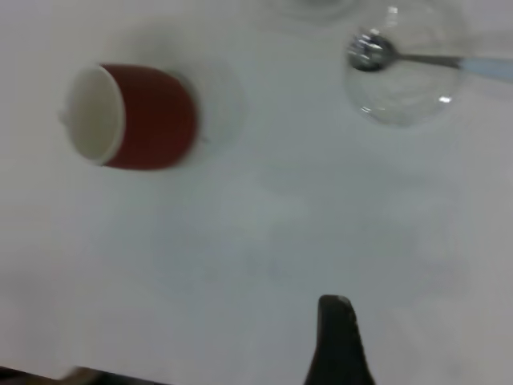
In a selfie-style mirrored version of this photo, is the red cup on the left side? Answer: No.
Is the red cup closer to the left or right edge of the photo? Answer: Left.
